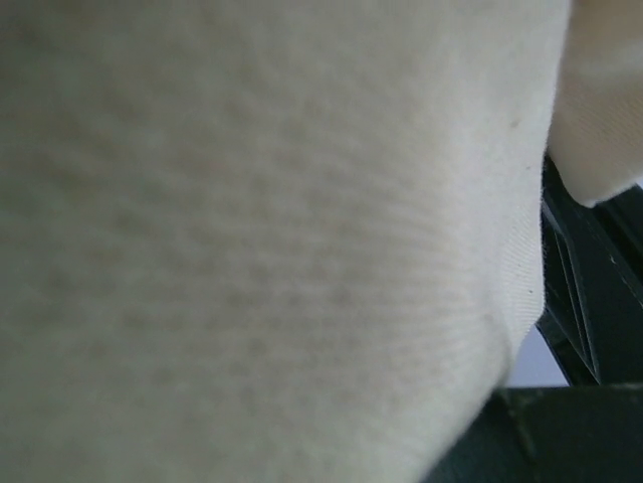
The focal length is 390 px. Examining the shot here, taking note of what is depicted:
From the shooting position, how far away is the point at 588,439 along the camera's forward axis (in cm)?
3.1

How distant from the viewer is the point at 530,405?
34mm

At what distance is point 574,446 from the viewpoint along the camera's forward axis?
0.101ft

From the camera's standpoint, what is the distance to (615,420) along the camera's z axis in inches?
1.27

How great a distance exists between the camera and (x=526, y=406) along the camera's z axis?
3.4cm
